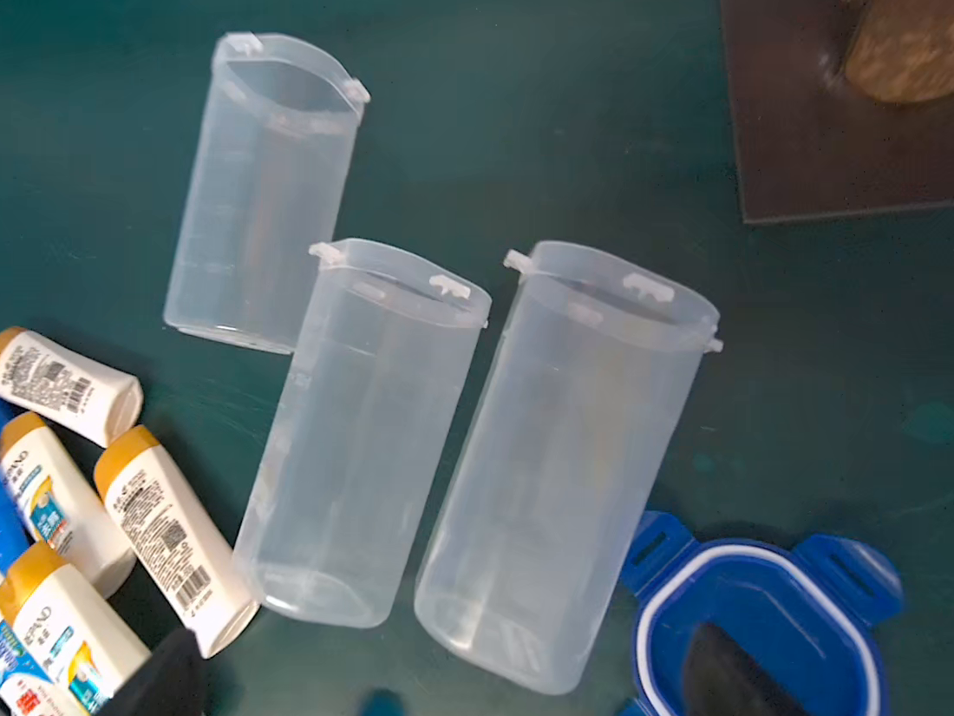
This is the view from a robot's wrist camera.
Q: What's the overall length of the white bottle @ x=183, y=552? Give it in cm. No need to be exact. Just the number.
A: 12
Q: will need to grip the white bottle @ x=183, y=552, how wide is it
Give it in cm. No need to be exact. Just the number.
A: 4
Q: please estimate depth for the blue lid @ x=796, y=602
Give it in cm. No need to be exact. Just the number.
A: 23
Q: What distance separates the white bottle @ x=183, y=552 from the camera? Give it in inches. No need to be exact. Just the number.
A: 12
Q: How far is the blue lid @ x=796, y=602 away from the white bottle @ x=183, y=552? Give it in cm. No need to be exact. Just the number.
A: 28
